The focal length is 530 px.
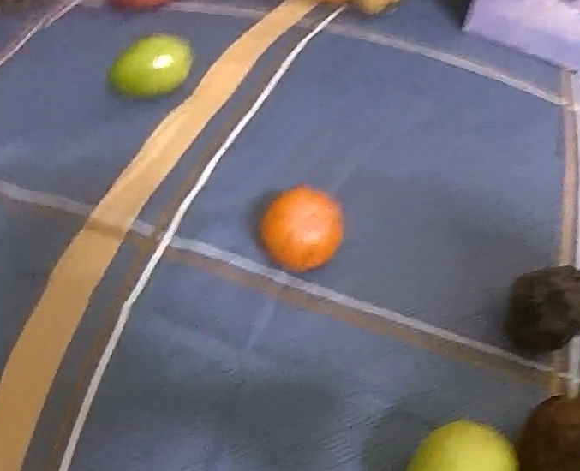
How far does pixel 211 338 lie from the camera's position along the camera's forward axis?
0.21 meters

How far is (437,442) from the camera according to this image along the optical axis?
16.1 cm

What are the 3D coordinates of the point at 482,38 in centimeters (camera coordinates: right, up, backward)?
(14.5, 16.9, -39.3)

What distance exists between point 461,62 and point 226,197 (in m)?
0.21

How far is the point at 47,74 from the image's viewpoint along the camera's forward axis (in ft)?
1.13

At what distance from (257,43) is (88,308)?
0.732 ft

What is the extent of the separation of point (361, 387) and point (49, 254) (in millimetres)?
163

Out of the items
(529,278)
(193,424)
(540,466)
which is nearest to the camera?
(540,466)

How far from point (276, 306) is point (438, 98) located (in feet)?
0.61

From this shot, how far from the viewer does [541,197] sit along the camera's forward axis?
0.27 m

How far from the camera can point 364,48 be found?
0.36 m

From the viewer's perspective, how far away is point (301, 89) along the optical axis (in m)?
0.32

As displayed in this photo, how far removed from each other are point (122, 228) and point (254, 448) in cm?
12.6

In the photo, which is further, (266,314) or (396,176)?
(396,176)

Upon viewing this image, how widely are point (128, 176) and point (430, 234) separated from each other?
0.525ft

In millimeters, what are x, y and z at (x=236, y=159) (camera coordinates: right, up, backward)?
(-30, 41, -281)

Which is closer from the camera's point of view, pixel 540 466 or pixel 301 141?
pixel 540 466

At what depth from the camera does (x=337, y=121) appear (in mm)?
304

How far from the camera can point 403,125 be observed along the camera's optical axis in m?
0.30

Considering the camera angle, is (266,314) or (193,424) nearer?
(193,424)

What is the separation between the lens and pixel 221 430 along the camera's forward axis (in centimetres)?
18.9

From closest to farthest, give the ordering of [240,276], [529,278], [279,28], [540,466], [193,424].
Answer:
[540,466], [193,424], [529,278], [240,276], [279,28]

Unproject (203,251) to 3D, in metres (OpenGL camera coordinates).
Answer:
(-0.040, -0.006, -0.242)
